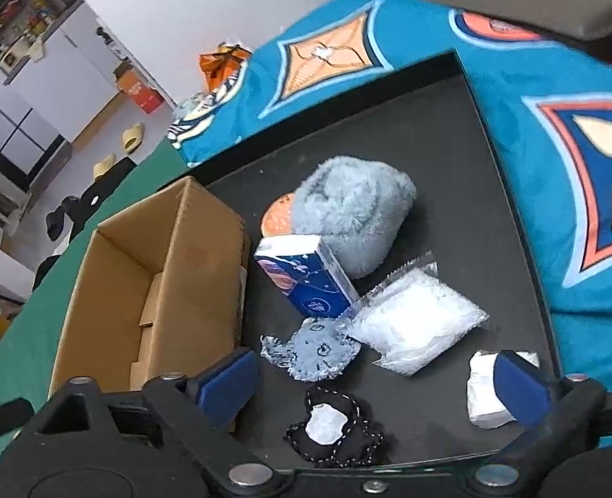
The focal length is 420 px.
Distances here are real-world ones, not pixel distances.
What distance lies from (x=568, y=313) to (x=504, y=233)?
2.98 inches

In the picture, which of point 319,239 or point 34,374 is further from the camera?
point 34,374

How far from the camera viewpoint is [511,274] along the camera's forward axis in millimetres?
259

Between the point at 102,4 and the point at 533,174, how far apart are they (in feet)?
4.91

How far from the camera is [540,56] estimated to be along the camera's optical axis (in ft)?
1.08

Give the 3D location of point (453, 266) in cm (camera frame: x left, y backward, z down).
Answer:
(-10.4, -28.6, 1.2)

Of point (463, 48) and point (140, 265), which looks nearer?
point (463, 48)

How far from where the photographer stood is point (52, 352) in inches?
22.33

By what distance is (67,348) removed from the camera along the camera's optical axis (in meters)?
0.35

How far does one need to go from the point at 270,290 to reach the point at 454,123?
0.22 metres

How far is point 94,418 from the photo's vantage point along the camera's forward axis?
0.07 meters

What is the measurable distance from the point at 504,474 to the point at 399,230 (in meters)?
0.28

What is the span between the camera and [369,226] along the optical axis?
0.908 feet

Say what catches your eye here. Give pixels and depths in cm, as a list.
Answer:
- burger-shaped plush (277, 219): 36.4 cm
- crumpled white wad (483, 399): 20.5 cm
- blue tissue pack (307, 278): 28.1 cm
- black tray (454, 151): 33.3 cm
- black beaded pouch (334, 426): 25.2 cm
- grey-blue patterned cloth (314, 348): 28.6 cm

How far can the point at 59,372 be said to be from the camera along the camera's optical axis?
330mm

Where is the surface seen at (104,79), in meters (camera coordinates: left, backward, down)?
(1.331, -2.324, -1.065)

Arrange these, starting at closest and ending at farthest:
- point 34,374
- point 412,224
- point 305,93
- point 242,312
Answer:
point 412,224 → point 242,312 → point 305,93 → point 34,374

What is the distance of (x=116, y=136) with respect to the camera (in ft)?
7.15
